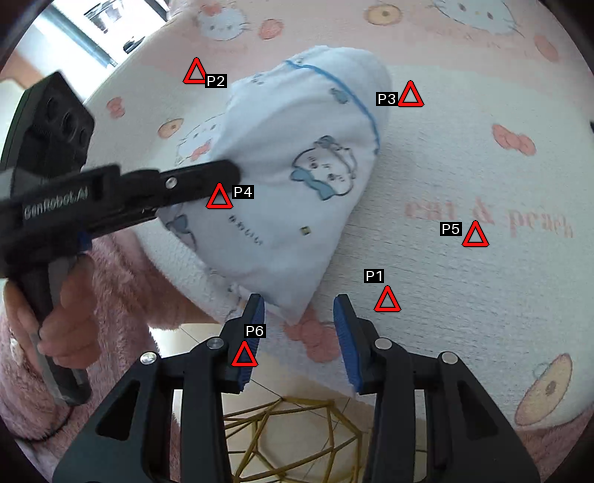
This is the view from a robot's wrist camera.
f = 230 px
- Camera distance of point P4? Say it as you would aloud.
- Twelve centimetres
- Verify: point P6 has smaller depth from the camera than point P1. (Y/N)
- Y
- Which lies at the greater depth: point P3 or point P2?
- Point P2
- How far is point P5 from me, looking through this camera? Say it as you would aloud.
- Fourteen centimetres
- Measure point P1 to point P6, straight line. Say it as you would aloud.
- Twelve centimetres
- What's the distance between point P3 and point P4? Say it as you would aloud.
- Twenty-seven centimetres
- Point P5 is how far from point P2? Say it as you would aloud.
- Sixty-nine centimetres
